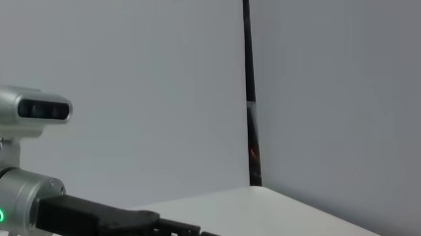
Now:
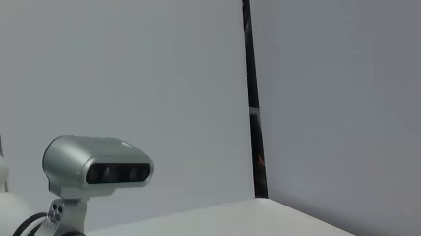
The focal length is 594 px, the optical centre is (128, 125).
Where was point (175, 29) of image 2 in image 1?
[176, 21]
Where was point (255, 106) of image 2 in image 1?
[251, 100]
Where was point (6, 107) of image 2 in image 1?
hidden
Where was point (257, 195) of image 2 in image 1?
[252, 183]
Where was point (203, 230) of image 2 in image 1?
[198, 218]
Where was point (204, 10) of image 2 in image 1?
[204, 3]
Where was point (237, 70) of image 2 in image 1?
[235, 63]
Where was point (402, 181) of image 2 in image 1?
[394, 173]
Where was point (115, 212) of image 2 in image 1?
[112, 200]
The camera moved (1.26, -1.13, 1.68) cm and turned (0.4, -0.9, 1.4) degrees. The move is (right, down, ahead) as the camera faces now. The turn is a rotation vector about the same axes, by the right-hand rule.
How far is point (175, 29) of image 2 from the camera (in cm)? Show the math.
Match in image 1: (176, 21)
Lens distortion: small
With the camera's turn undone = (176, 21) rotated by (-0.4, 0.9, -1.4) degrees = (183, 24)
Shift in x = 183 - 175 = 8 px, too small to triangulate
Estimated depth ≈ 90.1 cm
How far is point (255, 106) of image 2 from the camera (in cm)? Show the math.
Match in image 1: (251, 100)
Lens distortion: small
With the camera's turn undone = (251, 100) rotated by (-0.4, 0.9, -1.4) degrees = (260, 101)
Shift in x = 260 - 255 = 5 px, too small to triangulate
Estimated depth ≈ 97.6 cm
